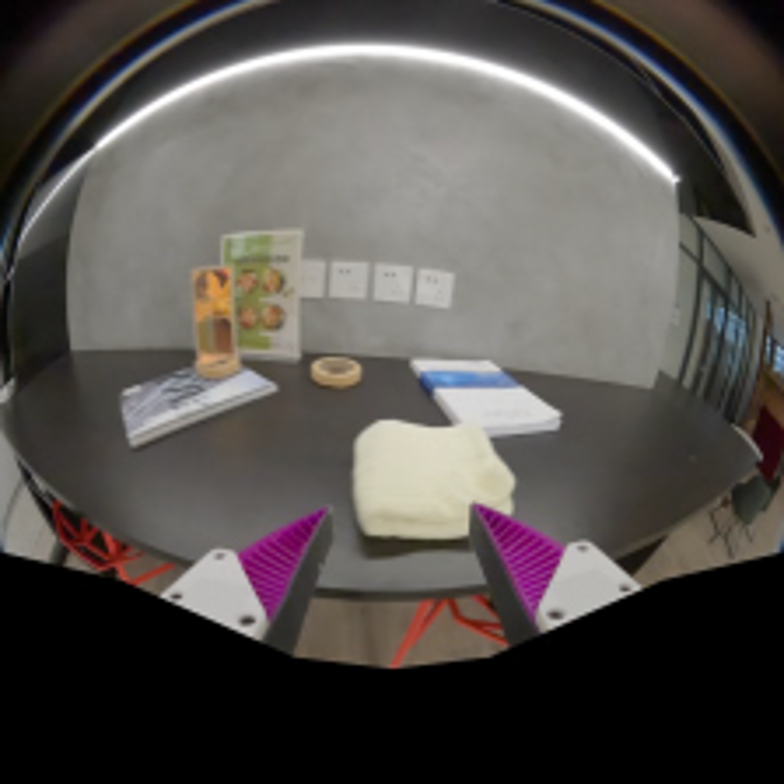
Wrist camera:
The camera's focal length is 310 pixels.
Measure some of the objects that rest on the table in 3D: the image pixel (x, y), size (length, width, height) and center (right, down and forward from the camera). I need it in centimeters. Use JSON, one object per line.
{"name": "cream folded towel", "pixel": [407, 481], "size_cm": [17.4, 16.7, 4.3], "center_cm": [4.1, 10.1, 35.1]}

